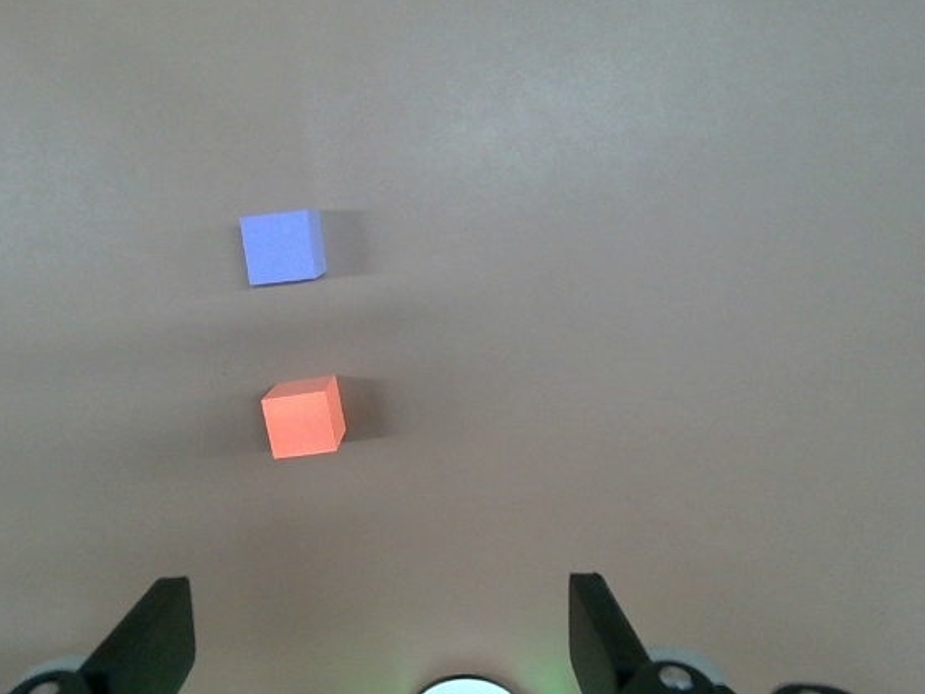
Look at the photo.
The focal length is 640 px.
Question: Does hugging the left side of the frame give less or more clearance from the blue block near x=281, y=242 than hugging the right side?
(A) less
(B) more
Answer: (A) less

Question: To line up the gripper with the blue block near x=281, y=242, which way, left or right, should the gripper be moved in the camera's view?
(A) right
(B) left
Answer: (B) left

